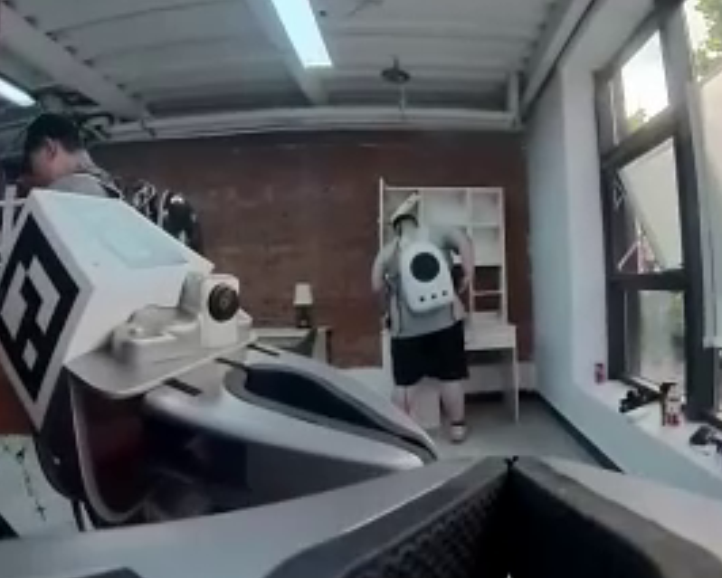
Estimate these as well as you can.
**How much further from the camera does pixel <272, 313> appear to be than pixel <240, 44> (cm)? Return JSON.**
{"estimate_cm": 92}

**I want the depth gap: how far behind pixel <166, 419> is pixel <484, 139> (cm)? Return JSON.**
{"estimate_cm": 328}

**Need depth of pixel <568, 82> from the camera. [cm] Return JSON.**
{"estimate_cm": 242}

**Compute the depth of pixel <593, 251> in camera coordinates. [cm] Return JSON.**
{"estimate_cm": 240}

**How far is pixel <272, 313> from pixel <240, 44> (cm)? Return JSON.**
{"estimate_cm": 221}

